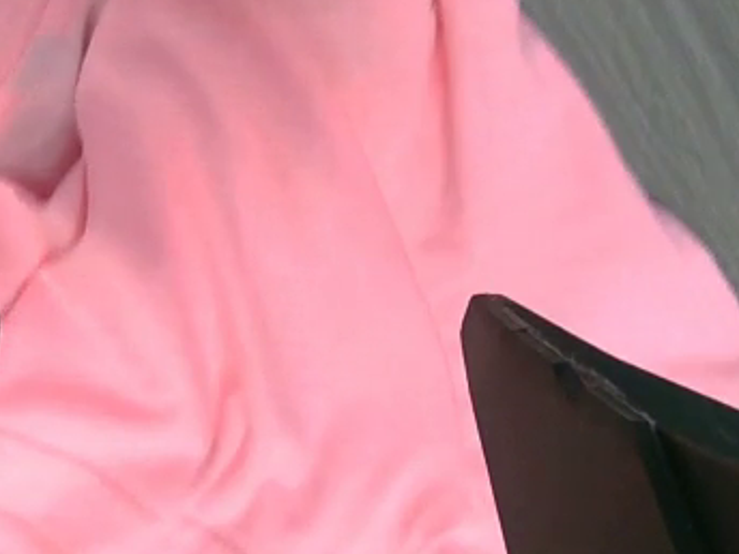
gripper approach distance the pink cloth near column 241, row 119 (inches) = 3
